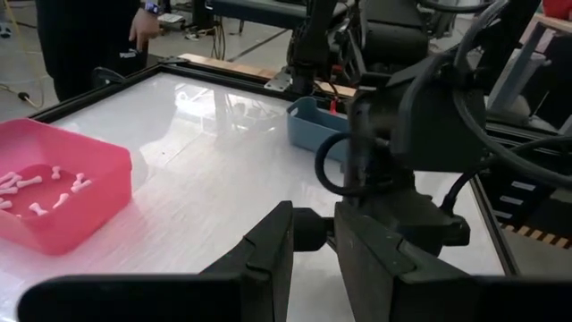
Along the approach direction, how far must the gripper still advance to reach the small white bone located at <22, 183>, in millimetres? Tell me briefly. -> Roughly 234 mm.
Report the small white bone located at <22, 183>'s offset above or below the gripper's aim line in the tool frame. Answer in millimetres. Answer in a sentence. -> Move 92 mm down.
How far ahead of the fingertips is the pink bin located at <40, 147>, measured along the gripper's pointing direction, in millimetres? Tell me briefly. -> 277 mm along the approach axis.
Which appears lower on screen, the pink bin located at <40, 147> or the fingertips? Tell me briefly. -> In the picture, the fingertips appear lower than the pink bin located at <40, 147>.
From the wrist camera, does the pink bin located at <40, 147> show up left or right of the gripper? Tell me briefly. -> Left, that's it.
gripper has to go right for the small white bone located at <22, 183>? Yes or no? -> no
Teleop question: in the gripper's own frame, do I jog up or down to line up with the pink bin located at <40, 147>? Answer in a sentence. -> It's down in the gripper's frame.
